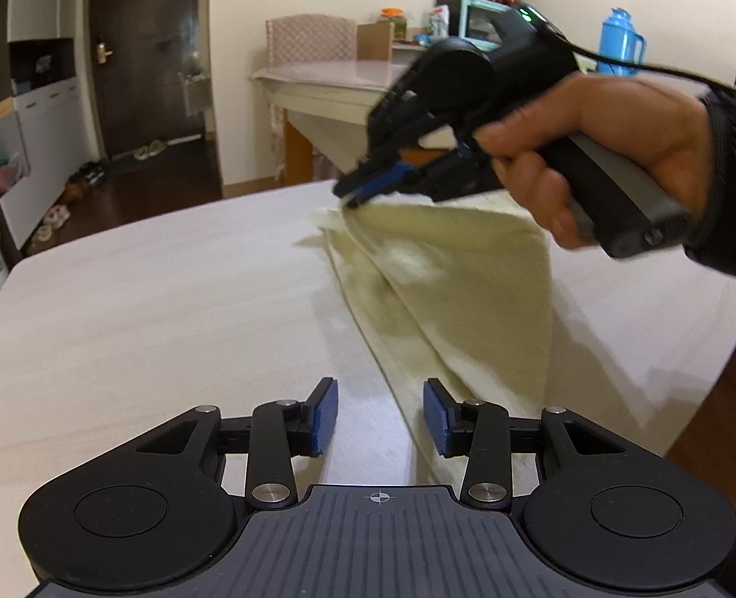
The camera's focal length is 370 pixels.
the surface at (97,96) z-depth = 2104mm
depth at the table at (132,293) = 243mm
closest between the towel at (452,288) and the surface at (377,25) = the towel at (452,288)
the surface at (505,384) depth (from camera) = 187mm
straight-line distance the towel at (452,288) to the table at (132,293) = 238mm
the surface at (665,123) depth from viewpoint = 100mm
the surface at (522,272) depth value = 246mm
